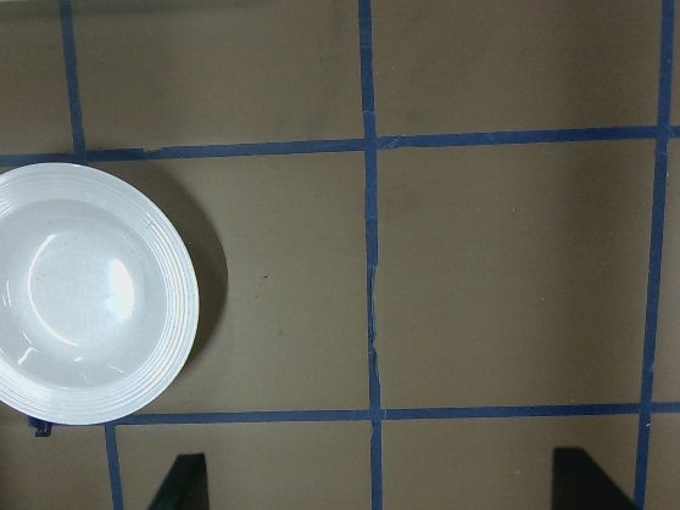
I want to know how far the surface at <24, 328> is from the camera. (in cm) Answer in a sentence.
That's 48.9 centimeters.
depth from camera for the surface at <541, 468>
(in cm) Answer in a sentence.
The camera is 51.1 centimeters from the surface at <541, 468>.
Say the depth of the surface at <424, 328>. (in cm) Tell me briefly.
Depth: 49.3 centimeters.
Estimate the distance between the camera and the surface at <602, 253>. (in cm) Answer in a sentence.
It's 47.7 centimeters away.
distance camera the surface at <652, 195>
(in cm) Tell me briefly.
Looks like 46.7 centimeters.
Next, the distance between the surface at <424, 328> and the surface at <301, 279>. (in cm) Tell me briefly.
About 11.6 centimeters, straight-line.
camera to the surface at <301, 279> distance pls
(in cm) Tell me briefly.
About 48.9 centimeters.
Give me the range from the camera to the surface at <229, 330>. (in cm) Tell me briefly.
Maybe 49.8 centimeters.
